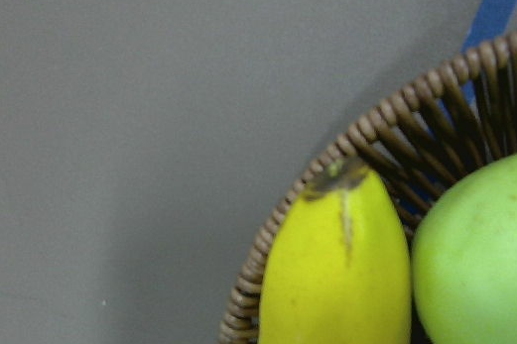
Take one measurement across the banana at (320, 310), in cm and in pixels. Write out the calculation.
True size ≈ 3.5 cm
Endpoints: (260, 310), (410, 310)
Size in pixels = 410 − 260 = 150 px
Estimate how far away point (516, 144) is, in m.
0.130
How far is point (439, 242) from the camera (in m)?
0.100
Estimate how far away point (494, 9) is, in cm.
14.3
